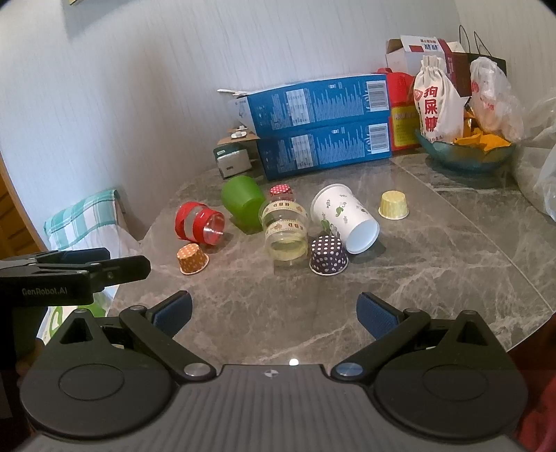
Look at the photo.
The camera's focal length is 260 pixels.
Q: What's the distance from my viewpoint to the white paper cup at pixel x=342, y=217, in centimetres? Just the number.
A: 30.1
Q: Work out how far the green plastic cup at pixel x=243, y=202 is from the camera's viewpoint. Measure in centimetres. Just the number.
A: 40.3
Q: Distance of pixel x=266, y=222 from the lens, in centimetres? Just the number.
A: 33.3
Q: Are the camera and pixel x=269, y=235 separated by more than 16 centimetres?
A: Yes
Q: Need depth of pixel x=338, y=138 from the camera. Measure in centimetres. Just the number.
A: 52.9
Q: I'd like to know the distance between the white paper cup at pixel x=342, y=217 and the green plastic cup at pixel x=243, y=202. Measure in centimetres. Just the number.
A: 16.8
